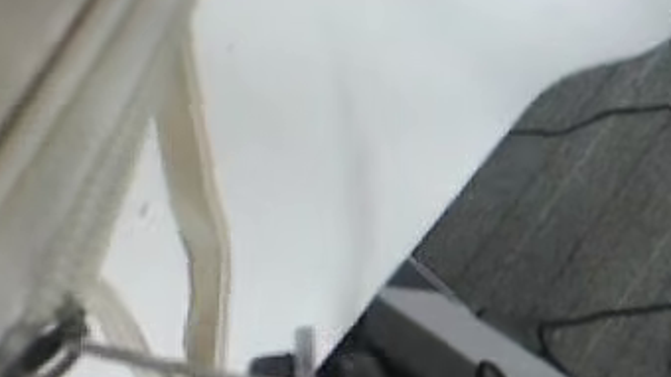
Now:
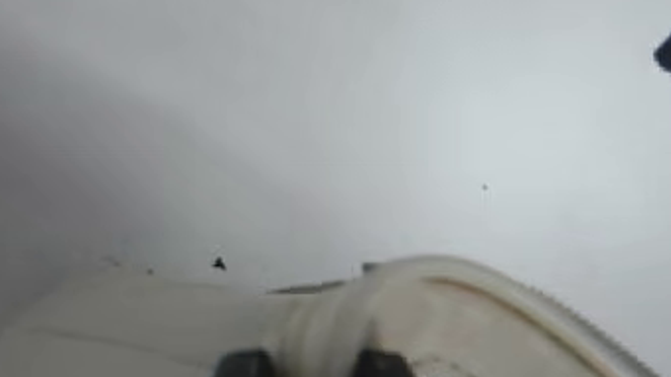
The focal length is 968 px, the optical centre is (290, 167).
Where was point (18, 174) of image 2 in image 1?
out of view
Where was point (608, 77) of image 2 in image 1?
out of view
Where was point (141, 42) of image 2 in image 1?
out of view
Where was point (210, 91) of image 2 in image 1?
out of view
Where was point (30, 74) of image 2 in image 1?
out of view
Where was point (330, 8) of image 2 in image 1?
out of view
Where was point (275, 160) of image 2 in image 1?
out of view
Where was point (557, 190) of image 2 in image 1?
out of view
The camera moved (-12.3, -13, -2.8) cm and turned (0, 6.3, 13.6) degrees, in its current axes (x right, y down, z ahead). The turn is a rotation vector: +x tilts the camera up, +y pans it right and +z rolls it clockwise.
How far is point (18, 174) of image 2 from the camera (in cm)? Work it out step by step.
Same point in image 1: out of view, so can't triangulate
Depth by eye ≈ 24.9 cm
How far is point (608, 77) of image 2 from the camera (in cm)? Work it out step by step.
Same point in image 1: out of view, so can't triangulate
Depth by eye ≈ 33.6 cm
